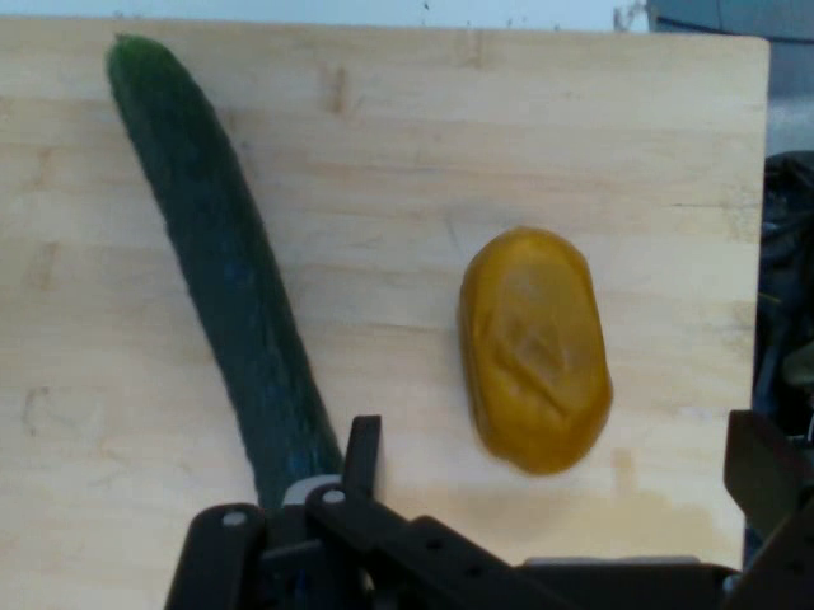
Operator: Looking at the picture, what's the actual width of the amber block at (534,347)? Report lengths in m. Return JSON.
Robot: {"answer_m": 0.052}
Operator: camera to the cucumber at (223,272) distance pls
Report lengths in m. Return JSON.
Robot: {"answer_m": 0.322}
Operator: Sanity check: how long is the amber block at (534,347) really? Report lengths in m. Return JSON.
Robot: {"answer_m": 0.091}
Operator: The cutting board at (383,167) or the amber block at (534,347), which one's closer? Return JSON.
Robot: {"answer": "amber block"}
